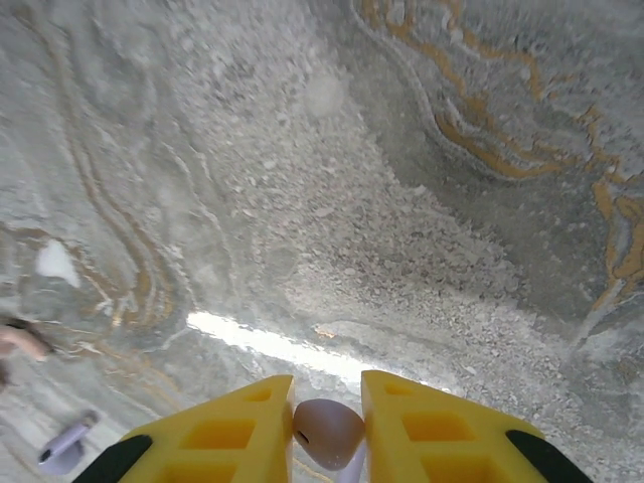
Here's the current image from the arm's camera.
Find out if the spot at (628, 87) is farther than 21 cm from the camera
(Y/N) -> N
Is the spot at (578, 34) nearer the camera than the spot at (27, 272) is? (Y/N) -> Y
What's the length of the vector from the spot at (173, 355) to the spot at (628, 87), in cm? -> 16.7 cm
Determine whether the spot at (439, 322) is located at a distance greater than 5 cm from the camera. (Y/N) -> Y
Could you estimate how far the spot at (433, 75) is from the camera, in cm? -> 10.7 cm
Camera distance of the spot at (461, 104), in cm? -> 10.7 cm
